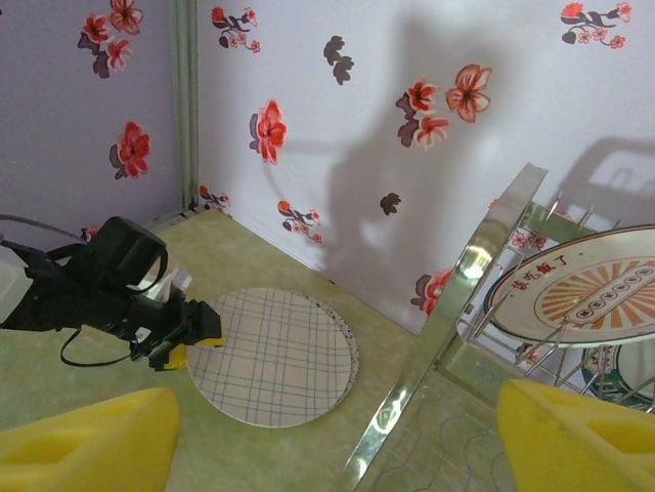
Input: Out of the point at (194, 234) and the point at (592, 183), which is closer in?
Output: Between the point at (194, 234) and the point at (592, 183), the one closer to the camera is the point at (592, 183).
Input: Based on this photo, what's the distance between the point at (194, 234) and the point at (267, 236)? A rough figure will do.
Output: The 3D distance between the point at (194, 234) and the point at (267, 236) comes to 151 mm.
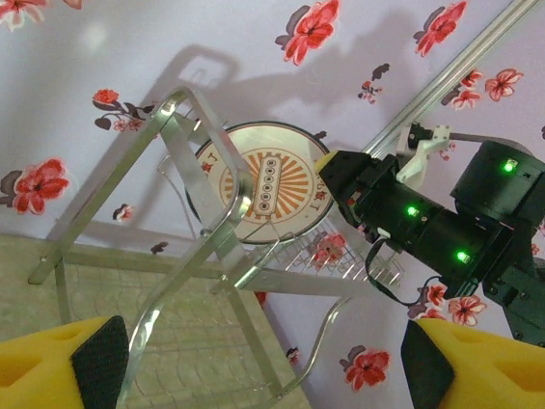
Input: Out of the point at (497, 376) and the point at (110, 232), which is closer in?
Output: Between the point at (497, 376) and the point at (110, 232), the one closer to the camera is the point at (497, 376).
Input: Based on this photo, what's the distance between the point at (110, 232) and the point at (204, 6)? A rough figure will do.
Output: The 3D distance between the point at (110, 232) and the point at (204, 6) comes to 445 mm.
